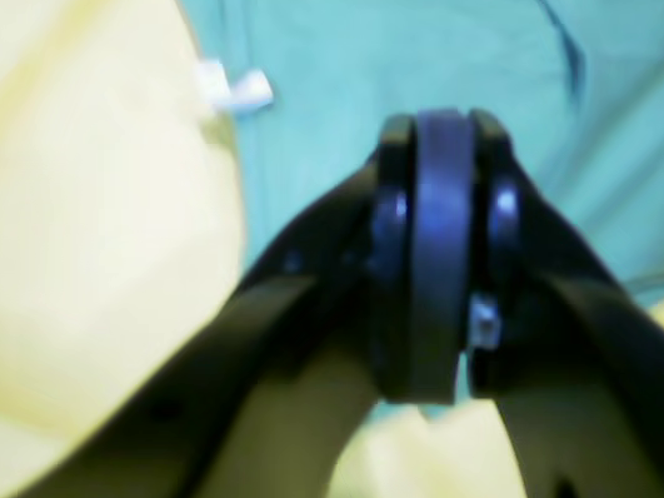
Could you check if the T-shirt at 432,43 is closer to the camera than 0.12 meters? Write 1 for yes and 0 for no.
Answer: 0
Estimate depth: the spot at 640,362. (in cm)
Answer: 6.6 centimeters.
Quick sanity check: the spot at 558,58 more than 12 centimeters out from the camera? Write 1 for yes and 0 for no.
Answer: 1
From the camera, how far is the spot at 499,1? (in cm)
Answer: 29.2 centimeters.
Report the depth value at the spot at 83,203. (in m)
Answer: 0.239 meters.
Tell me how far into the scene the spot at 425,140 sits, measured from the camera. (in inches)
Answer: 3.9 inches.
